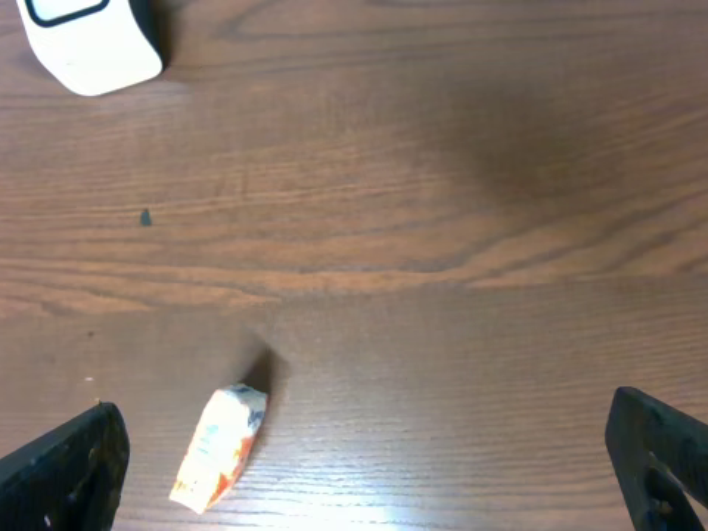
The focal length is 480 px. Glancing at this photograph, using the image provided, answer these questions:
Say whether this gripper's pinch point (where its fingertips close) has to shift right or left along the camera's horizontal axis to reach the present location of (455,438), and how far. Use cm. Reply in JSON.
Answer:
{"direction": "right", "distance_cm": 7.0}

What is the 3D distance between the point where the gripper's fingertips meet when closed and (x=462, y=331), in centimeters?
26.0

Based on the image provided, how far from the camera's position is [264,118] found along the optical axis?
0.40 m

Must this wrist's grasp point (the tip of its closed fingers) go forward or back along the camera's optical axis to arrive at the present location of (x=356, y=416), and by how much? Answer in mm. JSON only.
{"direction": "forward", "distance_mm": 248}

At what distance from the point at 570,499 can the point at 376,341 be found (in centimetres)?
16.4

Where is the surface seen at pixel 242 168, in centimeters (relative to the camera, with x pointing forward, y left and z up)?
(39.5, 9.2, 8.0)

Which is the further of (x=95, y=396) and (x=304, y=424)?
(x=95, y=396)

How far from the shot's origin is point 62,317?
0.40 m

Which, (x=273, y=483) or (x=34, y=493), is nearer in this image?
(x=34, y=493)

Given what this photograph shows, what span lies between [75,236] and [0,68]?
20.0 centimetres

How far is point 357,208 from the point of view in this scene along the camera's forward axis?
372 mm

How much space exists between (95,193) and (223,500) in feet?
0.90

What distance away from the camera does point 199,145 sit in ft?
1.33

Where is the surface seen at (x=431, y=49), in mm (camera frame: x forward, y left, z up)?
(389, -64, 177)

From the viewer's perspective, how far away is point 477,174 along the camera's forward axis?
363mm

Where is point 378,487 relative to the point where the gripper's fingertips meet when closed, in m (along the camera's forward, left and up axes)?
(0.237, -0.017, -0.120)

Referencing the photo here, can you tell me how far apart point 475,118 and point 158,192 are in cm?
26.7

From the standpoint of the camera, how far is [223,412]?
1.008ft

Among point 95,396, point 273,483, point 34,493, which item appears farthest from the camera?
point 95,396

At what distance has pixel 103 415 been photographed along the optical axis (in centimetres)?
8.9

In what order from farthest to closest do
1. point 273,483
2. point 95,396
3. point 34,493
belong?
1. point 95,396
2. point 273,483
3. point 34,493

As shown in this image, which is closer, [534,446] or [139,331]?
[534,446]

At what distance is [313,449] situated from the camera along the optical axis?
1.126 feet

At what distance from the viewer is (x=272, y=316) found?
0.37 m

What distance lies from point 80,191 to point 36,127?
3.31 inches

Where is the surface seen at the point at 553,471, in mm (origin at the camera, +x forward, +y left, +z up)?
(316, -133, -137)

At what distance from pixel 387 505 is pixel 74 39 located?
42.2cm
